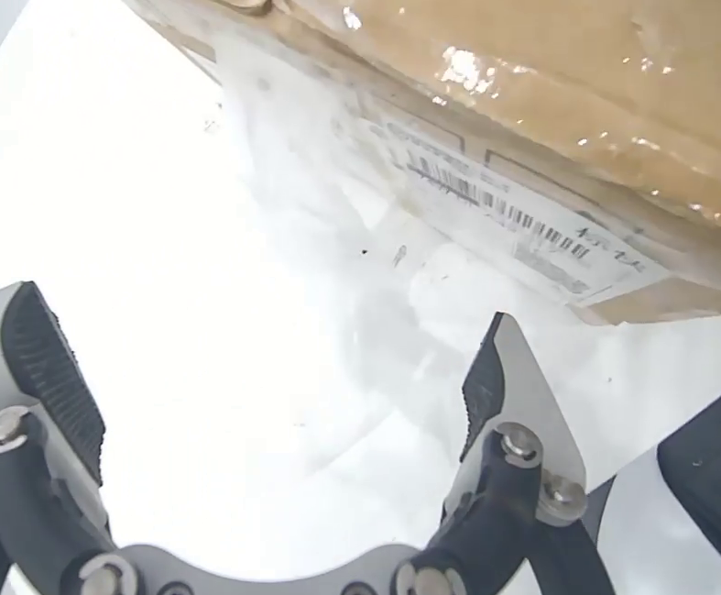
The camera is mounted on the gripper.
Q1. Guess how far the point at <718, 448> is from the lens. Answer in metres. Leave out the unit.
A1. 0.532

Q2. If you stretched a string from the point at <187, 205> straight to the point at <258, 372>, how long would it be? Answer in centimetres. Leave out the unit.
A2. 13.1

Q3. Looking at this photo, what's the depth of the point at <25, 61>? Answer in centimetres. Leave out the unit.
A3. 35.4

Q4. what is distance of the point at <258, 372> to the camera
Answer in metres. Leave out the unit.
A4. 0.276

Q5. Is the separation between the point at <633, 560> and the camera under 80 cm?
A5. Yes.

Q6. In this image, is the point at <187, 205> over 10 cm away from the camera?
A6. Yes.

